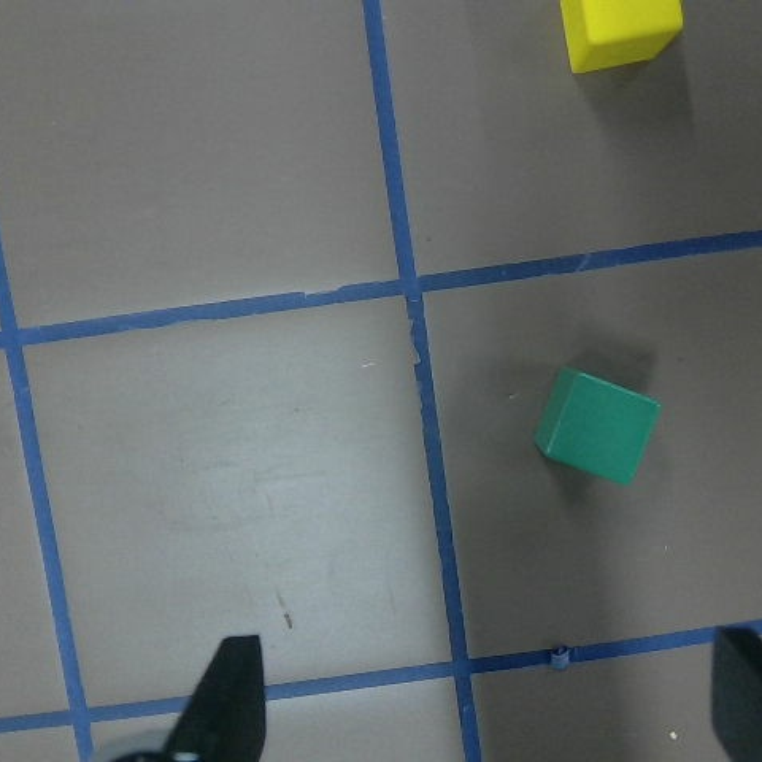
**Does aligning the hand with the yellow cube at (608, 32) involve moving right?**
Yes

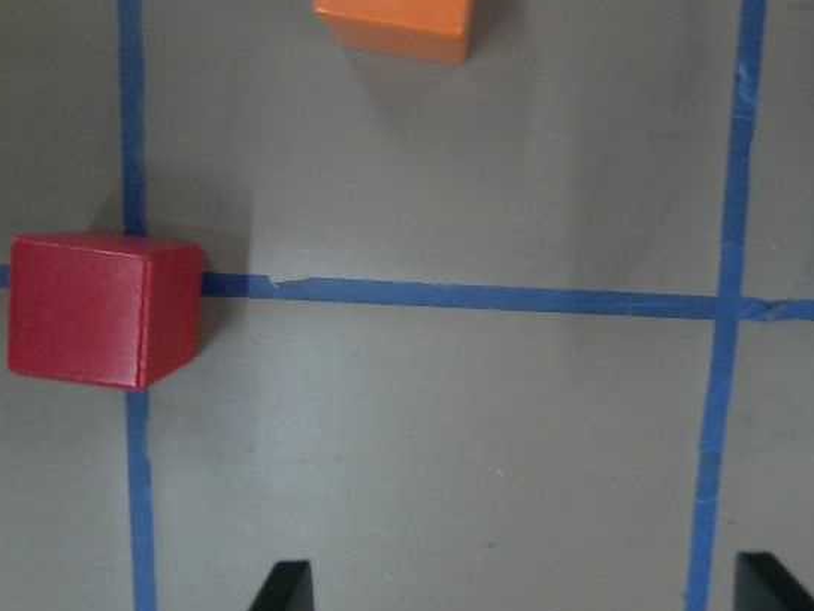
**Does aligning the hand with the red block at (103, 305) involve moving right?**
No

